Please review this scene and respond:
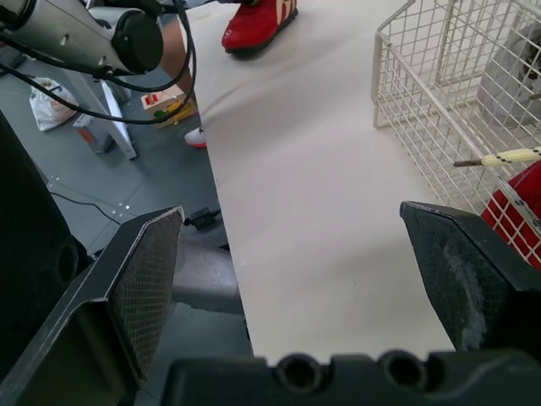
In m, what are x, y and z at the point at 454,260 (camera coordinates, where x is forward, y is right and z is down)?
(0.075, 0.042, 0.013)

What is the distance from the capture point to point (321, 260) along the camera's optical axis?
280 mm

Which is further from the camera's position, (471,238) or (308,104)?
(308,104)

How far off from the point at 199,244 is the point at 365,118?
29.8 centimetres

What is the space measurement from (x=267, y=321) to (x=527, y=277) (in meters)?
0.22

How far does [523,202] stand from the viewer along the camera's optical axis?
168 mm

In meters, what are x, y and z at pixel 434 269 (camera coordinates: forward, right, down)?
(0.084, 0.042, 0.017)

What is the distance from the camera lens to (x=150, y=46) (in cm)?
35.8

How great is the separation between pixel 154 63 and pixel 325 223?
10.21 inches

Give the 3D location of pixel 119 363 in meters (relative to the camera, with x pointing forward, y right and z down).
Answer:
(0.066, -0.031, 0.032)

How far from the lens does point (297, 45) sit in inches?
19.08

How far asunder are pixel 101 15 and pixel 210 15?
0.30 m

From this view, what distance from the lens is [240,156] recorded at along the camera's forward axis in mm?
373

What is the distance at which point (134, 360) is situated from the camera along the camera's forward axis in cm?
6.7

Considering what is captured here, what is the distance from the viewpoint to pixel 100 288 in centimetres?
6.1

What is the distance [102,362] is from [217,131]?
1.193 ft

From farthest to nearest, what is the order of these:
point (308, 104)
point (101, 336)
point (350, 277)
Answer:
point (308, 104), point (350, 277), point (101, 336)

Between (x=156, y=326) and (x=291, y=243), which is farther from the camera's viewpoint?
(x=291, y=243)

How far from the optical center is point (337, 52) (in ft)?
1.50

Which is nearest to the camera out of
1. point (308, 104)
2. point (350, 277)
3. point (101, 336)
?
point (101, 336)

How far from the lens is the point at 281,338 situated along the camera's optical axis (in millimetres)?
249
